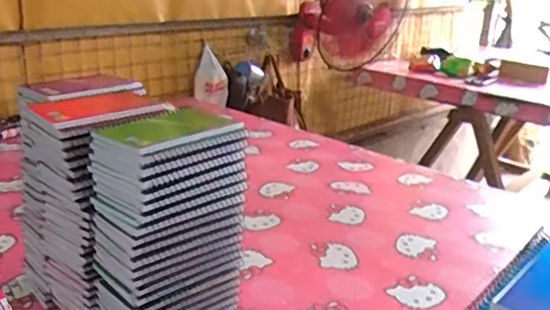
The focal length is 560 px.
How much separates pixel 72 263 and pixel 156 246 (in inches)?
6.25

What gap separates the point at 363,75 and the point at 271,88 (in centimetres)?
52.0

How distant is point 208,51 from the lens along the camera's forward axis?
1884 mm

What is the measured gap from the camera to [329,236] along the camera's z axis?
3.192 ft

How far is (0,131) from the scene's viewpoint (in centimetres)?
135.5

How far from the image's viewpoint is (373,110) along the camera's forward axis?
274.7 centimetres

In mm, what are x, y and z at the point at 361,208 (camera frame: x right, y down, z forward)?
(168, 103, 1090)

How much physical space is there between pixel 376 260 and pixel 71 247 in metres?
0.479

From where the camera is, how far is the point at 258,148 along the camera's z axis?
4.643ft

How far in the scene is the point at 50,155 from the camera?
60.7 cm

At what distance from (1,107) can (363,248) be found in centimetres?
102.9

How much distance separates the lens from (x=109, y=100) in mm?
690

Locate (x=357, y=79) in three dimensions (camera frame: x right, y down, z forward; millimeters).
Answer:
(356, -323, 2415)

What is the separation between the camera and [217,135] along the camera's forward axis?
1.826 ft

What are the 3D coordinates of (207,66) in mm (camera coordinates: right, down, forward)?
(-228, -300, 1896)

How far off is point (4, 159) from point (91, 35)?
0.502m

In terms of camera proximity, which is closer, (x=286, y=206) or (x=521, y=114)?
(x=286, y=206)

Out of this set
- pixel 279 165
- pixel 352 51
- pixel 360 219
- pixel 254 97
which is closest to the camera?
pixel 360 219

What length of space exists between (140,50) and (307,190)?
85.8 centimetres

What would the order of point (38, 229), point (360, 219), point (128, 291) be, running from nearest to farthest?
1. point (128, 291)
2. point (38, 229)
3. point (360, 219)

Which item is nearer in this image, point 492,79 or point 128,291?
point 128,291

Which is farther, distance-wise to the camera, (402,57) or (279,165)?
(402,57)

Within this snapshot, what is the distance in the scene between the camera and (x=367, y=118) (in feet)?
8.994
